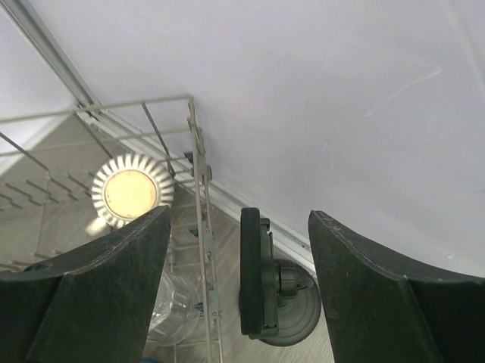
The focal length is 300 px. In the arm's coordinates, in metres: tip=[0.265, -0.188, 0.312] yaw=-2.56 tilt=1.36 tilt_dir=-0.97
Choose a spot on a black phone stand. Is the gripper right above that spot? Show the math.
Black phone stand: at (261, 276)
Where the gripper would land: (243, 240)
Error right in the image ≈ 0.010 m
Error up in the image ≈ -0.021 m
Image right, in the arm's axes = (cos(yaw), sin(yaw)) = (cos(-2.56), sin(-2.56)) = (-0.836, -0.549)
Image up, in the arm's axes = (-sin(yaw), cos(yaw)) = (0.549, -0.836)
Move = error right × image right + error up × image up = 0.010 × (-0.836, -0.549) + (-0.021) × (0.549, -0.836) = (-0.020, 0.012) m
Goal = tip + move = (0.265, -0.188) + (-0.020, 0.012) = (0.245, -0.176) m
Distance to move = √((-0.020)² + 0.012²) = 0.023 m
Lined up (within 0.02 m)? 0.023 ≥ 0.02, so no
